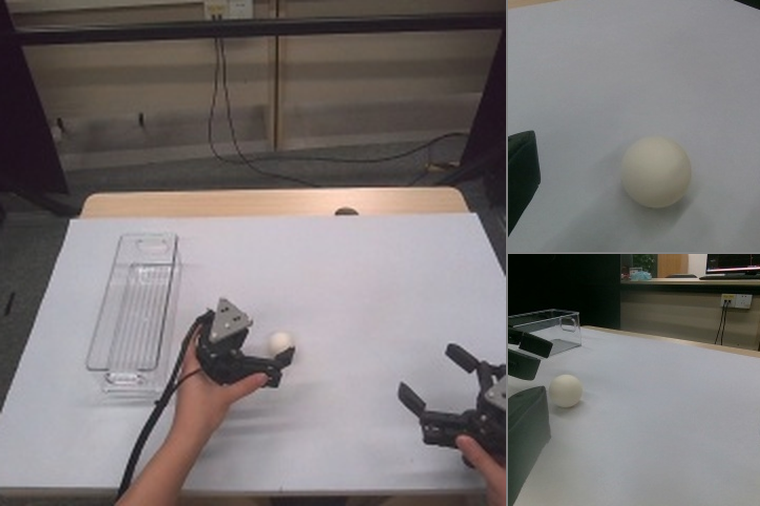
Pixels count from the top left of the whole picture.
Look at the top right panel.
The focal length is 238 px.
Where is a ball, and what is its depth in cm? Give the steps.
Location: (656, 171)
Edges: (656, 135), (656, 207)
Size in pixels = 207 - 135 = 72 px
True size ~ 3.9 cm
Depth = focal length * true size / size in pixels = 238 * 3.9 / 72 = 12.9 cm
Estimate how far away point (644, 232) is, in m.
0.13
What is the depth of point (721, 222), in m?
0.14
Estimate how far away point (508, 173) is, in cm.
6.7
